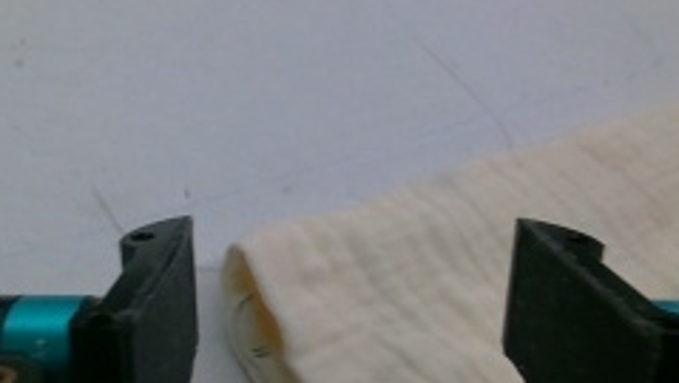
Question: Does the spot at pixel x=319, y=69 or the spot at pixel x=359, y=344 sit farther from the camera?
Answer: The spot at pixel x=319, y=69.

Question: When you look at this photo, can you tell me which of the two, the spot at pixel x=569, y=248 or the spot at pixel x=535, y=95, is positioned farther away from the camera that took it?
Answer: The spot at pixel x=535, y=95 is deeper.

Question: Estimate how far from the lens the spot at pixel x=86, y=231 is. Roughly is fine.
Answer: The depth is 15cm.

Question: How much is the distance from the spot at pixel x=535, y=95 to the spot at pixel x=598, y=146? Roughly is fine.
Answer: About 3cm apart.

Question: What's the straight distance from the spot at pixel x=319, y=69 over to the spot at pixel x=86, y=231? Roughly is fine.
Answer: About 11cm apart.

